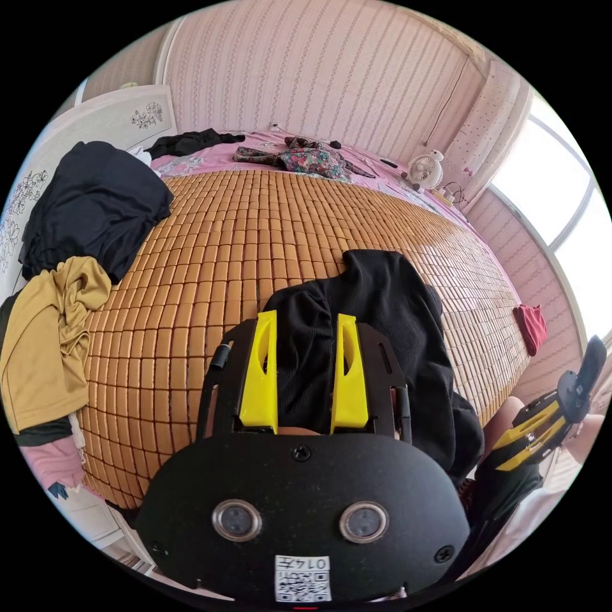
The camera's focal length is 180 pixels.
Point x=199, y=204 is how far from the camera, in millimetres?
about 334 millimetres
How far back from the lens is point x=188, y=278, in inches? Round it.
about 10 inches
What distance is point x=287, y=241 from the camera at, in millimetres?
about 320 millimetres
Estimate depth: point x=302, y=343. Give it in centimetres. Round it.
about 21 centimetres
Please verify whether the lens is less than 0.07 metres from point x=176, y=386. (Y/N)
N
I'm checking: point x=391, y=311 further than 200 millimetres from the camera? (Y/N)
Y
